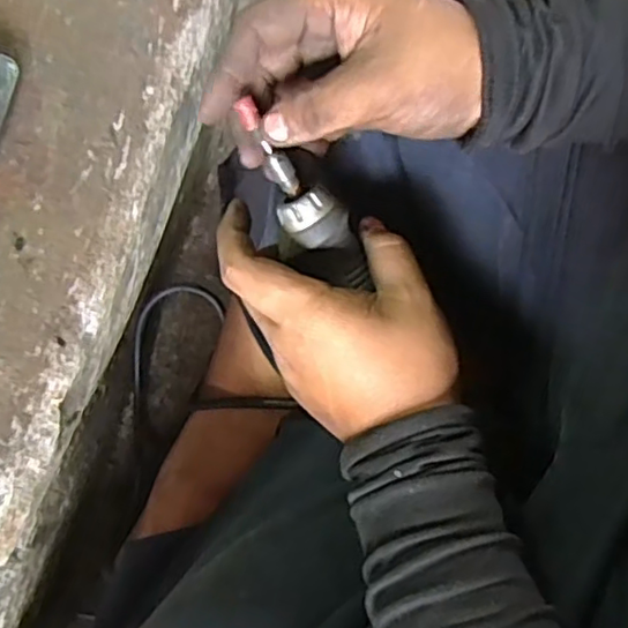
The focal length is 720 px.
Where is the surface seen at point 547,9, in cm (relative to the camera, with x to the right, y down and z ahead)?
(9.0, -11.7, 28.7)

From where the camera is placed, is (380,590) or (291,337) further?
(291,337)

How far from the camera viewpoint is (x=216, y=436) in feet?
1.499

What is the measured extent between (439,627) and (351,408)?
0.095m

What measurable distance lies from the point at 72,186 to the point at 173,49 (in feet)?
0.316

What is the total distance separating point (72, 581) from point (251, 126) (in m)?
0.356

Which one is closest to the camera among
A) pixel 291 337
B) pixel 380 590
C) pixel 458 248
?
pixel 380 590

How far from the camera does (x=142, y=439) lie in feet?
1.758

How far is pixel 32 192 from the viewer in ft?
1.106

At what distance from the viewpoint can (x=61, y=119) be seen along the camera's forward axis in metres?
0.347

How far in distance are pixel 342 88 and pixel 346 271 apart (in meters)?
0.086

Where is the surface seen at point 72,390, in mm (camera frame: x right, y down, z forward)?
(-124, 40, 362)

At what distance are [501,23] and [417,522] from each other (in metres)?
0.200

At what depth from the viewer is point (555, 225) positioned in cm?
35.4

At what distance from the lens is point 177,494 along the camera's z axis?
17.49 inches

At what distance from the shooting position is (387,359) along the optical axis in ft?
0.990

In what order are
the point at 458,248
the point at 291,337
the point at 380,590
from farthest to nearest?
1. the point at 458,248
2. the point at 291,337
3. the point at 380,590

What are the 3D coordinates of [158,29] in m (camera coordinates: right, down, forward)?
(-0.079, -0.144, 0.370)

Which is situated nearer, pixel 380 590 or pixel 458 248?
pixel 380 590

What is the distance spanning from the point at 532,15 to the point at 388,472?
189mm

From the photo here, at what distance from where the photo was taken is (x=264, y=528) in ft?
1.204

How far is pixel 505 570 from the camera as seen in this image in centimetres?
27.3
